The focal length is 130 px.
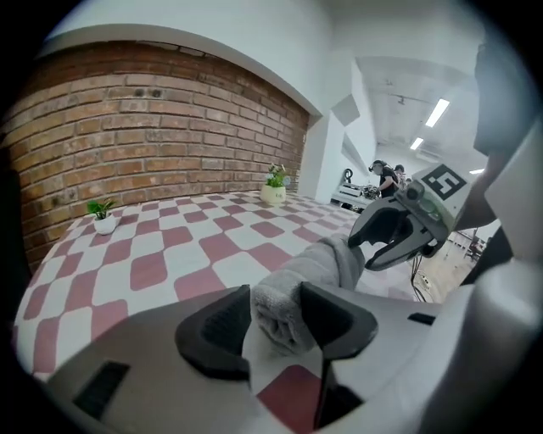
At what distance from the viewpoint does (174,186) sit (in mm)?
476

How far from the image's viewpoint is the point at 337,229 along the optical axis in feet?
1.356

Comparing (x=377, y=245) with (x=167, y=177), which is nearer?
(x=377, y=245)

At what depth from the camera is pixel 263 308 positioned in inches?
3.82

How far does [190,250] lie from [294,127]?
106.8 cm

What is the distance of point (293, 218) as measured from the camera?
453 mm

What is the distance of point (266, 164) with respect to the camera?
81.8 cm

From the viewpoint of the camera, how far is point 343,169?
203.3 centimetres

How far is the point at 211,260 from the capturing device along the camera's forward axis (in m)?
0.208

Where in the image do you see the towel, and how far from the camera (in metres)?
(315, 266), 0.122 metres

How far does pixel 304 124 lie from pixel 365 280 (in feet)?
3.870

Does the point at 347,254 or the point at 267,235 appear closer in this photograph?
the point at 347,254

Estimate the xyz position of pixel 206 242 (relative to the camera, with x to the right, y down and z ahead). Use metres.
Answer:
(-0.145, 0.048, 0.254)

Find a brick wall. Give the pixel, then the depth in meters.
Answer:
[170,128], 0.372 meters

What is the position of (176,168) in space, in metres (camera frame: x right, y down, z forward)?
(-0.425, -0.223, 0.454)

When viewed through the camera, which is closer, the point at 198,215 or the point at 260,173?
the point at 198,215

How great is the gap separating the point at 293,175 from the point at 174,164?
0.886 m

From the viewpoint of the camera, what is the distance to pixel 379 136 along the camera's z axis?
10.509 ft

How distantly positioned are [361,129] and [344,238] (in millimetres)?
2673
